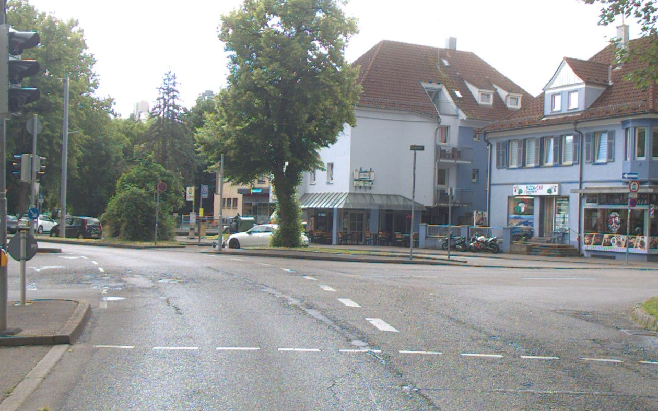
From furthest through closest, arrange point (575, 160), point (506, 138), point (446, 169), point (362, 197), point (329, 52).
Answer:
point (446, 169), point (362, 197), point (506, 138), point (575, 160), point (329, 52)

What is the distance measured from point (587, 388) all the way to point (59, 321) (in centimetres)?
652

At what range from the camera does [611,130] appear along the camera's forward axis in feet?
147

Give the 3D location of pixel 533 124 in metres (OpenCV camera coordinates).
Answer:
(12.16, -4.59, 49.82)

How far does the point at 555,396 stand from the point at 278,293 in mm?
9783

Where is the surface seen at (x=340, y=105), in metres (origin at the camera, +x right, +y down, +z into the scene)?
(0.45, -3.82, 33.69)

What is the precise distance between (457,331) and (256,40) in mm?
25237

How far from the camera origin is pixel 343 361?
8.87 meters

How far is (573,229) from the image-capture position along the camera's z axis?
47.3 metres

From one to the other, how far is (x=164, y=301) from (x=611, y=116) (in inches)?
1371

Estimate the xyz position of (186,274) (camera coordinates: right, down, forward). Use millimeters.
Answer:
(-3574, 1657, 21118)

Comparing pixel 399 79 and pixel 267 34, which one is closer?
pixel 267 34

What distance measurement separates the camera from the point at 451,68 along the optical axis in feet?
210

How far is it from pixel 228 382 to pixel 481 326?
5.76 meters

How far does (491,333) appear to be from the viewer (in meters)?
11.7

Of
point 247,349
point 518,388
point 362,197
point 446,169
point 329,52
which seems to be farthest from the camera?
point 446,169

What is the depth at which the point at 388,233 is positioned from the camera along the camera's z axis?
57.2 meters

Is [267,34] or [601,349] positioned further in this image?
[267,34]

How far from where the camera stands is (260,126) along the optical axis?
38.1m

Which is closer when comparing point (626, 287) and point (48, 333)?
point (48, 333)

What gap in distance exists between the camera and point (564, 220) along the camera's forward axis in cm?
4823

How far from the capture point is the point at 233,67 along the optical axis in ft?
124

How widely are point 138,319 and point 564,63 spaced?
41338 millimetres
